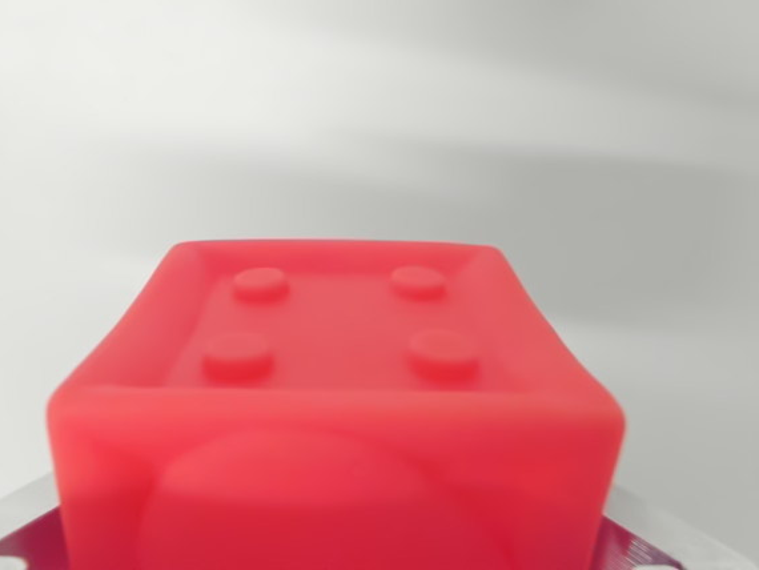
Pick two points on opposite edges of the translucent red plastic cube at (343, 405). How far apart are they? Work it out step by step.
Physical size ≈ 5.7 cm
Endpoints: (51, 405), (617, 405)
Size in the image = 617 − 51 = 566 px
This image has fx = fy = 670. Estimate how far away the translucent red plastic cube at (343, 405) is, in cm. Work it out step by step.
Depth = focal length × physical size ÷ size in the image = 670 × 5.7 ÷ 566 = 6.7 cm
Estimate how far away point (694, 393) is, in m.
0.250
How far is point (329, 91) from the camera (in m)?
0.218
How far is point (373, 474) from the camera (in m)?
0.069
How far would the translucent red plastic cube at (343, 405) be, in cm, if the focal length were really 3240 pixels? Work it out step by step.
Depth = focal length × physical size ÷ size in the image = 3240 × 5.7 ÷ 566 = 32.6 cm
